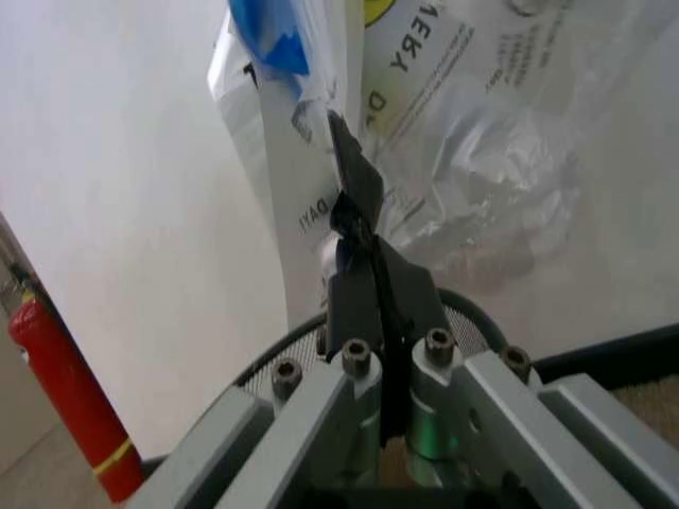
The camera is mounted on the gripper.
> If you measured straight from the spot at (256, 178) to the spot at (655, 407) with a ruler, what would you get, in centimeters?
51.5 centimeters.
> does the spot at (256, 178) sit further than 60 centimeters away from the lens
No.
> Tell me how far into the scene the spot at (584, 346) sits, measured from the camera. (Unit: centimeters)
43.1 centimeters.
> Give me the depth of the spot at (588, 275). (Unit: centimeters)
40.5 centimeters.
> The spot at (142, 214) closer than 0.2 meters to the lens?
No.
